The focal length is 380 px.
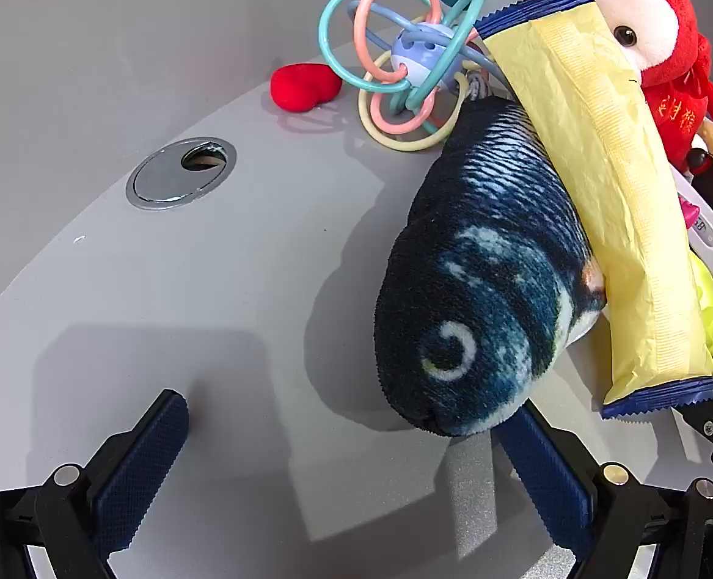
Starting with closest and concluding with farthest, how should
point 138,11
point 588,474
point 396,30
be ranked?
1. point 588,474
2. point 138,11
3. point 396,30

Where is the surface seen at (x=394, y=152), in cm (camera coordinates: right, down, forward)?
(2.1, -7.4, 19.5)

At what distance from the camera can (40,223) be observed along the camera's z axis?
0.145m

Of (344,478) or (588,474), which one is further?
(344,478)

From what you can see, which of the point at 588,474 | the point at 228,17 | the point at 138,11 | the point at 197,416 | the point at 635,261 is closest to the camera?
the point at 588,474

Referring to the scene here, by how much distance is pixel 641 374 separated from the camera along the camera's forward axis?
0.091m

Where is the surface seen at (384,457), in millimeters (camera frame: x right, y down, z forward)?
(9, 50, 105)

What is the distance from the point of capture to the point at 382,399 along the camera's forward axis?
116mm

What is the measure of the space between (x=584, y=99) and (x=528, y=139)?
2.5cm

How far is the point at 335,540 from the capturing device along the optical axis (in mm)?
89

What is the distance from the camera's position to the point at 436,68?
0.425ft

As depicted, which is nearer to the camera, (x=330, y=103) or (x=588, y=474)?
(x=588, y=474)

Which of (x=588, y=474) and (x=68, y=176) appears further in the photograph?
(x=68, y=176)

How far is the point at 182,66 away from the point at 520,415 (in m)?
0.246

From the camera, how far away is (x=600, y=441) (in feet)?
0.347

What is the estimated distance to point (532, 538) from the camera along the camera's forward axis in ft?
0.288

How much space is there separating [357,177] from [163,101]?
131 millimetres

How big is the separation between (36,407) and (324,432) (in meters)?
0.117

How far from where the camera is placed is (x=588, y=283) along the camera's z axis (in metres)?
0.095

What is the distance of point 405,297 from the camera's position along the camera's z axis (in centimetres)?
8.6

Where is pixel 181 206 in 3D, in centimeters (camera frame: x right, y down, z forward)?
(-8.5, -4.1, 16.8)

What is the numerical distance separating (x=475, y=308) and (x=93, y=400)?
130 mm
